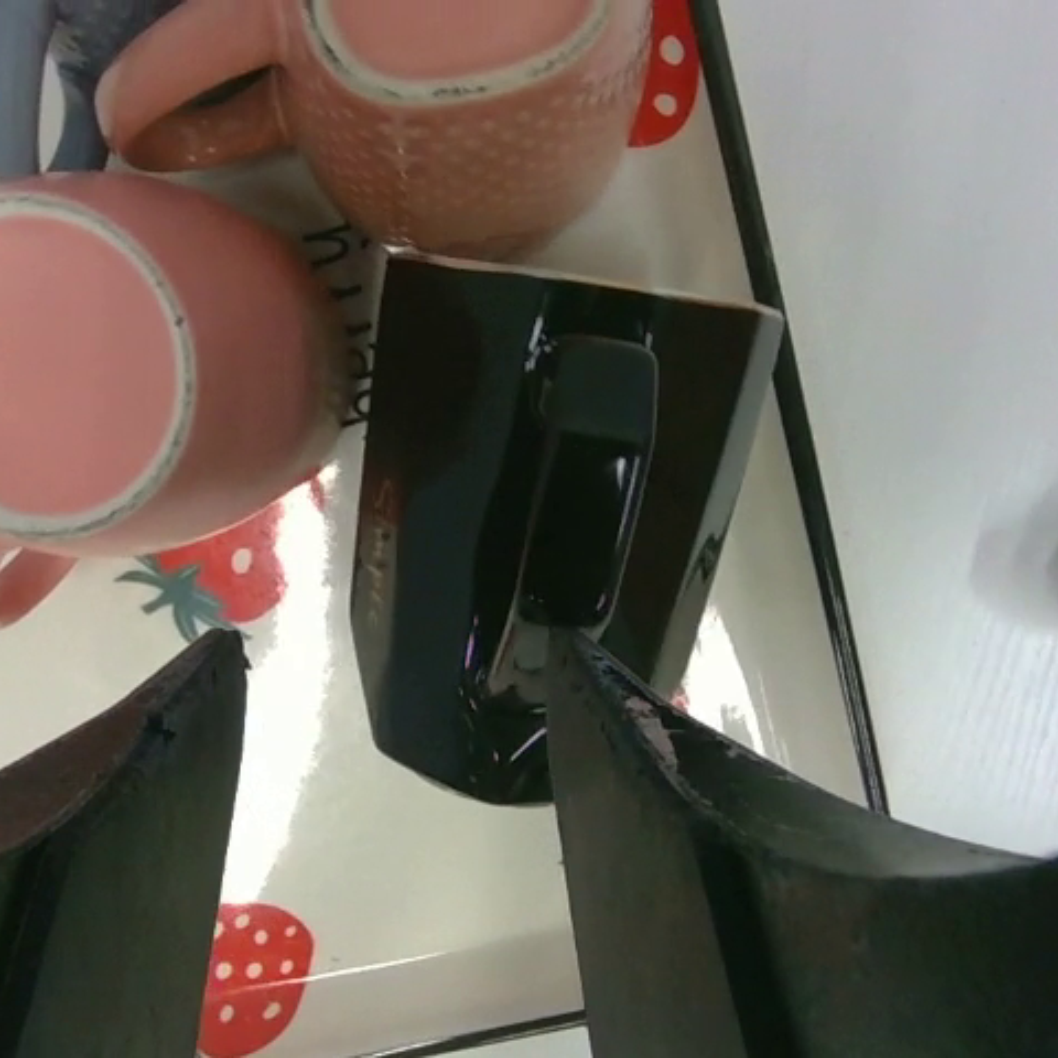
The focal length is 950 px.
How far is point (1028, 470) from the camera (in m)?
0.245
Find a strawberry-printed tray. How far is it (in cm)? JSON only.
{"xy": [393, 931], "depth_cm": 27.8}
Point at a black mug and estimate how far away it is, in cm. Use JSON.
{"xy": [567, 391], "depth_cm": 17.8}
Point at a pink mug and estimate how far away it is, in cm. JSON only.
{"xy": [106, 380], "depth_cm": 15.3}
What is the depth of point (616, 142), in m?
0.202
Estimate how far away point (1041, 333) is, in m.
0.238
